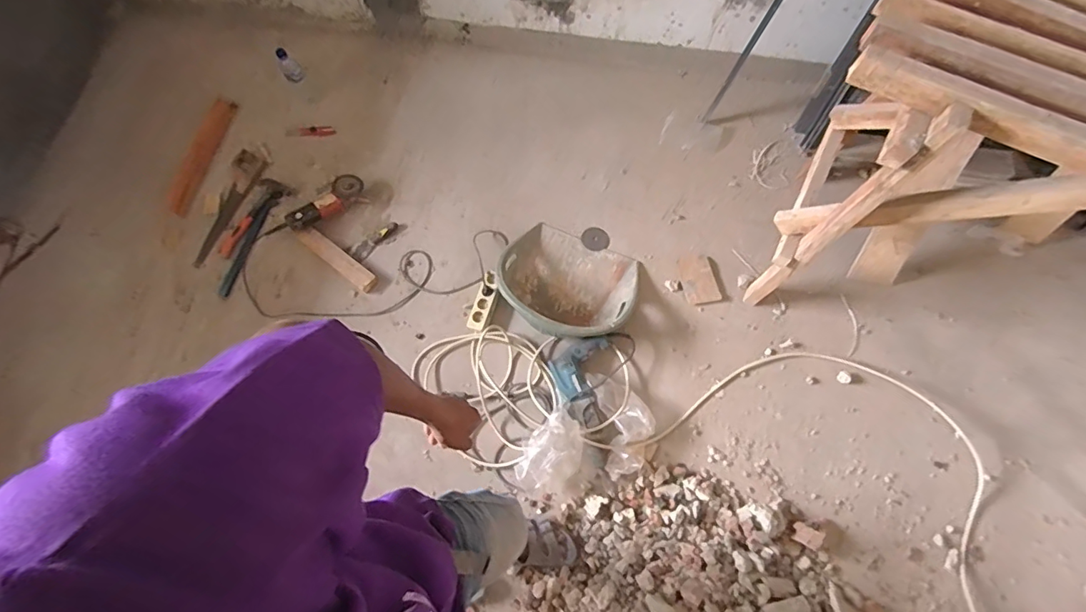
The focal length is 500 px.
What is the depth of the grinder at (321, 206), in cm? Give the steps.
Edges: (260, 235), (364, 185)
Actual span ≈ 39.2 cm
Span in pixels = √((364 − 260)² + (235 − 185)²) = 115 px
Distance from the camera = focal length × actual span ÷ span in pixels = 500 × 39.2 ÷ 115 = 170.4 cm
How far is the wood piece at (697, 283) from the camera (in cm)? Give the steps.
Edges: (688, 255), (707, 304)
Actual span ≈ 17.4 cm
Span in pixels = √((707 − 688)² + (304 − 255)²) = 53 px
Distance from the camera = focal length × actual span ÷ span in pixels = 500 × 17.4 ÷ 53 = 164.2 cm
